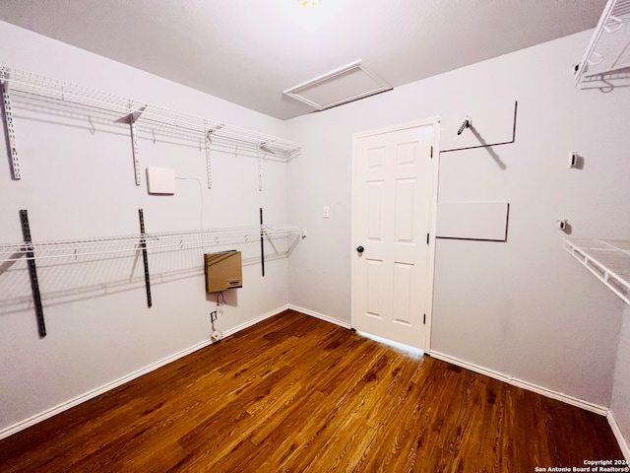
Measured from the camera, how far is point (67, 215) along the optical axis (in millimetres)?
1716

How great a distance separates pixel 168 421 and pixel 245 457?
617 millimetres

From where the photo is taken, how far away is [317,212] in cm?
302

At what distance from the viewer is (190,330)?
242cm

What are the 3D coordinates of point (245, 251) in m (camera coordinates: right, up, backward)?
(-0.78, -0.17, -2.87)

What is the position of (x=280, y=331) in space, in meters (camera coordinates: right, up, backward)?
(-0.39, -1.06, -2.83)

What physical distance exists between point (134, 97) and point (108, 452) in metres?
2.39

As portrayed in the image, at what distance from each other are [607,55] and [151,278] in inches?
134

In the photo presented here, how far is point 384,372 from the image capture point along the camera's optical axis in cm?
214

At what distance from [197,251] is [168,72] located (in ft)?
4.98

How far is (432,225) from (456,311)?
0.77 meters

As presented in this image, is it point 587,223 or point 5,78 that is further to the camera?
point 587,223

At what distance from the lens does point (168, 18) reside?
146 centimetres

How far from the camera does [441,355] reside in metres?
2.29

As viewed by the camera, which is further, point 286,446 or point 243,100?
point 243,100

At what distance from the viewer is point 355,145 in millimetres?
2619

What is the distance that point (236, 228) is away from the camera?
8.98 ft

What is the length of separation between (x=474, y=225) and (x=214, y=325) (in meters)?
2.58

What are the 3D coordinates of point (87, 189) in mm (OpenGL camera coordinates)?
(-1603, 329, -1789)

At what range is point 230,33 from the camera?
159 centimetres

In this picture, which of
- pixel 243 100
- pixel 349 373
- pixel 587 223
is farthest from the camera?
pixel 243 100

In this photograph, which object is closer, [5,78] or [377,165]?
[5,78]

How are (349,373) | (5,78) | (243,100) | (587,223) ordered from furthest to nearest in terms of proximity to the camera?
(243,100) > (349,373) > (587,223) > (5,78)
